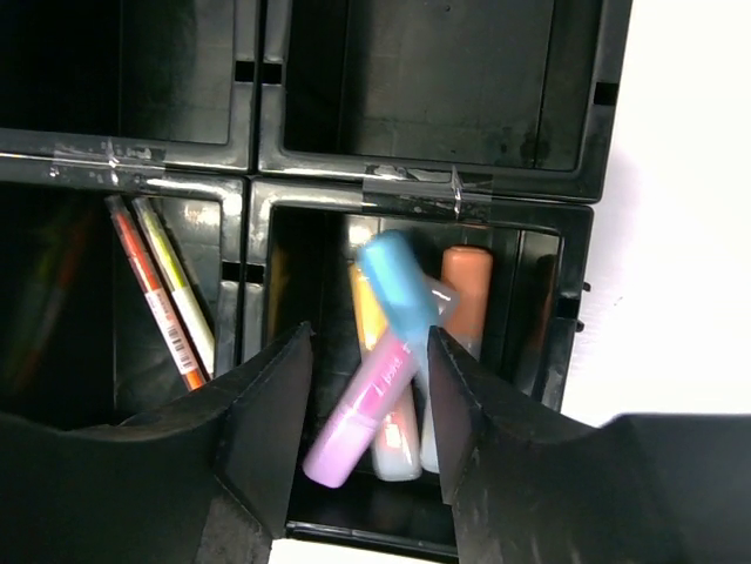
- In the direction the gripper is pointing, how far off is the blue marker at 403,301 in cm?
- ~3.7 cm
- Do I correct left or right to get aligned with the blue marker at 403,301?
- Right
